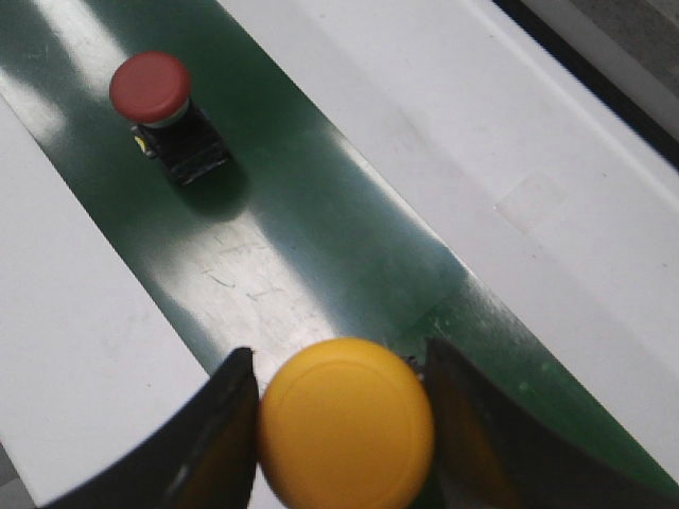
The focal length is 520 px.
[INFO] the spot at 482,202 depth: 374 mm.
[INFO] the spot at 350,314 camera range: 286 mm.
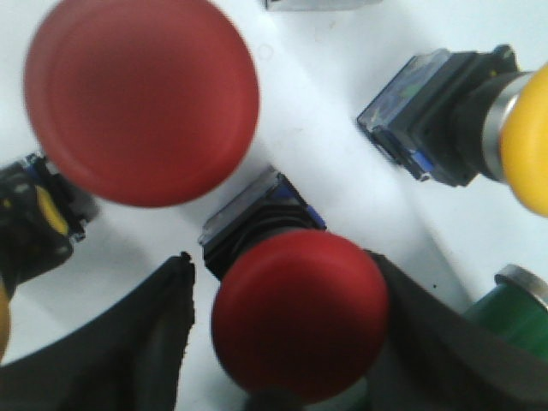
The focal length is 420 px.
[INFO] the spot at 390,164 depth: 168 mm.
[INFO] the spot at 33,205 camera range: 104 mm.
